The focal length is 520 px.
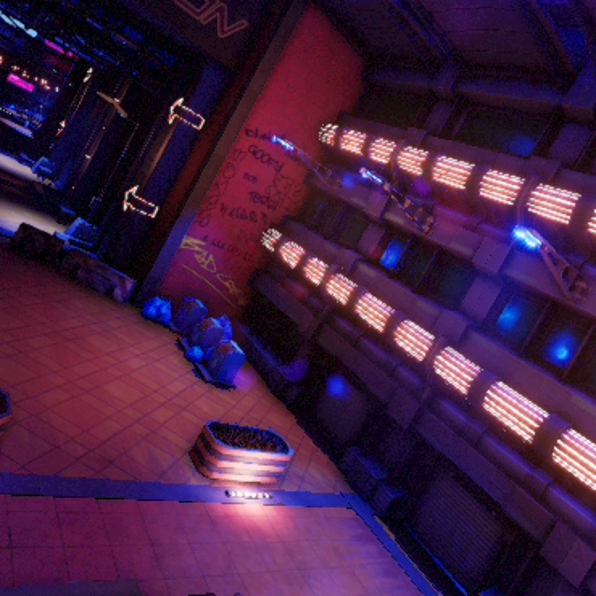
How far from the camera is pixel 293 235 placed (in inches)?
788

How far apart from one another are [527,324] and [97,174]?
22747 millimetres

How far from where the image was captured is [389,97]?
1936 centimetres

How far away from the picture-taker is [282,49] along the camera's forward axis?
1776cm

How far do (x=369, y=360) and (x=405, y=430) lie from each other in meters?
2.38

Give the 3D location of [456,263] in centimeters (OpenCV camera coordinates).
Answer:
(464, -103, 1455)

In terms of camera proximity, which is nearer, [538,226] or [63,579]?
[63,579]

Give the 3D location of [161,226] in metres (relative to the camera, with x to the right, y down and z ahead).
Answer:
(-5.04, -2.77, 19.88)

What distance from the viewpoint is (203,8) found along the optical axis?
17.9 metres

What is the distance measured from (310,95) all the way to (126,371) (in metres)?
11.9

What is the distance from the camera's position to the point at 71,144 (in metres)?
33.8

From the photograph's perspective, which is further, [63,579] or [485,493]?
[485,493]

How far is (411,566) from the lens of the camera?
1206cm

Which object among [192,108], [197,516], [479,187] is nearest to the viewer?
[197,516]

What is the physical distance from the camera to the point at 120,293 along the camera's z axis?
18607 millimetres

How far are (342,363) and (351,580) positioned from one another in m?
7.02

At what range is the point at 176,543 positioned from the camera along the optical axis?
9198 millimetres

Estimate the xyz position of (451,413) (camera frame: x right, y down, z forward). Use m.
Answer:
(3.98, 2.91, 13.06)

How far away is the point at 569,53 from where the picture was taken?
12.1 m

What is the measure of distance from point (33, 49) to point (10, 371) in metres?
45.9

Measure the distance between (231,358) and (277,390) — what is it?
2460 millimetres

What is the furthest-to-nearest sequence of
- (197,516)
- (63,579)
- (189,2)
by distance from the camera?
(189,2) → (197,516) → (63,579)

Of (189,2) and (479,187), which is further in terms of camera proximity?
(189,2)
